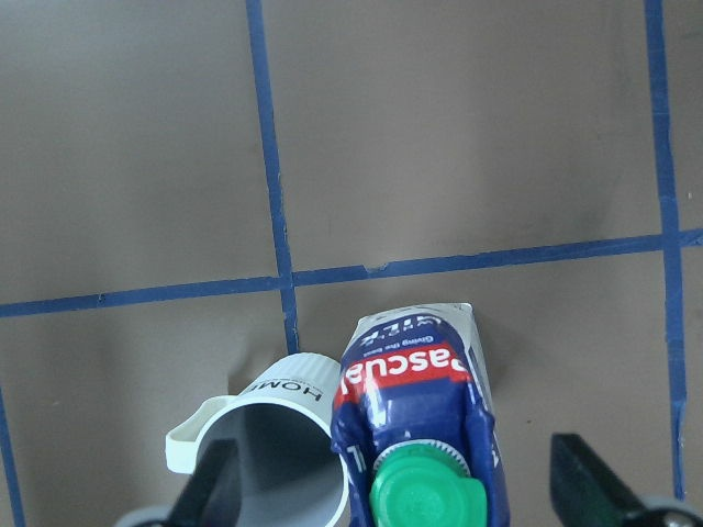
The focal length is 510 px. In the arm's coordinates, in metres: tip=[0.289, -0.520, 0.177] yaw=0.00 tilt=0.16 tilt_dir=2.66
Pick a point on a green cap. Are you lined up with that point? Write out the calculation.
Green cap: pixel (421, 489)
Going straight down, the gripper lands at: (391, 447)
Offset right in the image ≈ 0.010 m
Offset up in the image ≈ -0.009 m
Image right, in the arm's axes = (cos(yaw), sin(yaw)) = (cos(0.00), sin(0.00)) = (1.000, 0.000)
Image up, in the arm's axes = (-sin(yaw), cos(yaw)) = (0.000, 1.000)
Move = offset right × image right + offset up × image up = 0.010 × (1.000, 0.000) + (-0.009) × (0.000, 1.000) = (0.010, -0.009) m
Target = tip + move = (0.289, -0.520) + (0.010, -0.009) = (0.299, -0.529) m
Distance to move = √(0.010² + (-0.009)²) = 0.013 m
Lined up (within 0.02 m)? 0.013 < 0.02, so yes
